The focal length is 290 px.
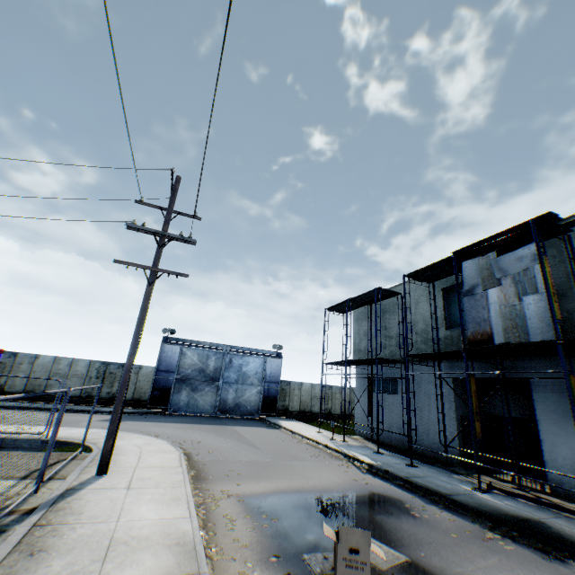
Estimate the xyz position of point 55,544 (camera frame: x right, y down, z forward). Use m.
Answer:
(-3.69, 4.08, 4.56)

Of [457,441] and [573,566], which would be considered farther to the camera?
[457,441]

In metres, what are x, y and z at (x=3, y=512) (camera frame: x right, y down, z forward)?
(-5.33, 4.22, 5.39)

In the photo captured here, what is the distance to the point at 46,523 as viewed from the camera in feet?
16.9

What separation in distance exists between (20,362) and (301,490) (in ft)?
80.5

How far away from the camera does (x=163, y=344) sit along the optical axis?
2572 cm

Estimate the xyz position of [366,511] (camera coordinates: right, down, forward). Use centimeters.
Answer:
(207, 591, 759)

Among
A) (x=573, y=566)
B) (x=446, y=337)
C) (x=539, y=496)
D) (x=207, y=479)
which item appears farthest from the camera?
(x=446, y=337)

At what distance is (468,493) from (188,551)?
357 inches

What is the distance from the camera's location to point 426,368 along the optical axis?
1628 centimetres

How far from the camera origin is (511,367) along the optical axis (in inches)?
482

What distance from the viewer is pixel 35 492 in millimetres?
6309

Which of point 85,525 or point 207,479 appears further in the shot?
point 207,479

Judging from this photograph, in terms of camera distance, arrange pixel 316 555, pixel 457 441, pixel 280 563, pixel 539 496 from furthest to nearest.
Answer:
1. pixel 457 441
2. pixel 539 496
3. pixel 316 555
4. pixel 280 563

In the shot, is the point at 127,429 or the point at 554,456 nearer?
the point at 554,456

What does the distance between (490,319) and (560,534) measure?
6.16 metres

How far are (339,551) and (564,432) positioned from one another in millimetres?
10646

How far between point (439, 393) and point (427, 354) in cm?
379

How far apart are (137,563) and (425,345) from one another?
1586cm

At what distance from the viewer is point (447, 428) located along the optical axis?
1436 cm

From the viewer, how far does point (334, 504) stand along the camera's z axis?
7871 millimetres

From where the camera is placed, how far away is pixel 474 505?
27.1 ft

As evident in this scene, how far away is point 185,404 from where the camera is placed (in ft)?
82.4
